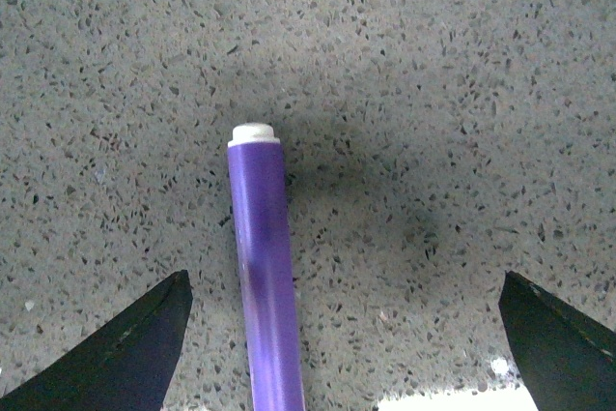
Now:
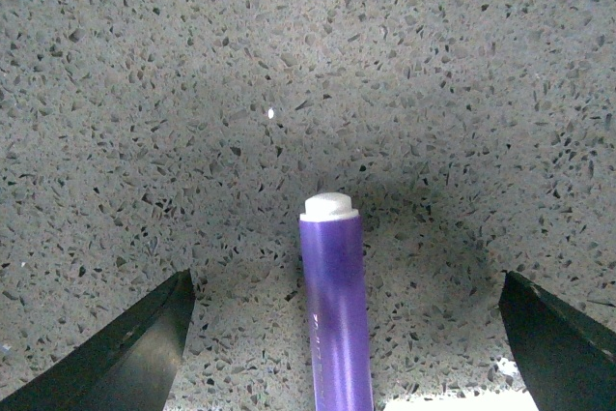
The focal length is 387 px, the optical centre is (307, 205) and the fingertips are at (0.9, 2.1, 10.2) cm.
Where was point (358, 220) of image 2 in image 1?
[279, 146]
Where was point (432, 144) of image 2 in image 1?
[349, 85]
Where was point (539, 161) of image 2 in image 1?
[446, 101]
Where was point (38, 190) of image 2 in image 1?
out of view
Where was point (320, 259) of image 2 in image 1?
[242, 179]
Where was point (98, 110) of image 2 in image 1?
[51, 53]
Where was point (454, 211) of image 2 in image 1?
[371, 145]
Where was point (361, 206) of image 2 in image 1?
[286, 140]
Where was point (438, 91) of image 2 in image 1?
[355, 37]
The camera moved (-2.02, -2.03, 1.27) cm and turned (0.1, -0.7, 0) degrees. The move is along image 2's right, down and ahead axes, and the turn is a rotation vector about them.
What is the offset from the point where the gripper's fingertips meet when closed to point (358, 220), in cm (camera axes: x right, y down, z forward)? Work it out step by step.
In image 1: (279, 146)
Lens distortion: small
Corrected for the turn = (279, 146) rotated by (-0.1, 0.7, 0) degrees = (284, 147)
Shift in x = 284 - 358 = -74 px
Pixels from centre = 284 - 307 = -23 px
Depth = (focal length * move right - pixels from centre * move ahead) / shift = (387 * (-2.02) - (-23) * 1.27) / (-74) = (-781.74 - (-29.21)) / (-74) = -752.53 / (-74) = 10.2 cm
Right of the camera = (x - centre x) * depth / focal length = (358 - 307) * 10.2 / 387 = 1.3 cm
Down from the camera = (y - centre y) * depth / focal length = (220 - 205) * 10.2 / 387 = 0.4 cm
From the fingertips = (right, down, depth) - fingertips = (1.3, 0.4, 10.2) - (0.9, 2.1, 10.2) = (0.4, -1.7, 0.0) cm
Between the fingers? maybe
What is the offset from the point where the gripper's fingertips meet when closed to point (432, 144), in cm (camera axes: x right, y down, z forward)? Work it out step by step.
In image 1: (349, 85)
Lens distortion: small
Corrected for the turn = (349, 85) rotated by (-0.1, 0.7, 0) degrees = (354, 86)
Shift in x = 354 - 432 = -78 px
Pixels from centre = 354 - 307 = 47 px
Depth = (focal length * move right - pixels from centre * move ahead) / shift = (387 * (-2.02) - 47 * 1.27) / (-78) = (-781.74 - 59.69) / (-78) = -841.43 / (-78) = 10.8 cm
Right of the camera = (x - centre x) * depth / focal length = (432 - 307) * 10.8 / 387 = 3.5 cm
Down from the camera = (y - centre y) * depth / focal length = (144 - 205) * 10.8 / 387 = -1.7 cm
From the fingertips = (right, down, depth) - fingertips = (3.5, -1.7, 10.8) - (0.9, 2.1, 10.2) = (2.6, -3.8, 0.6) cm
Between the fingers? no
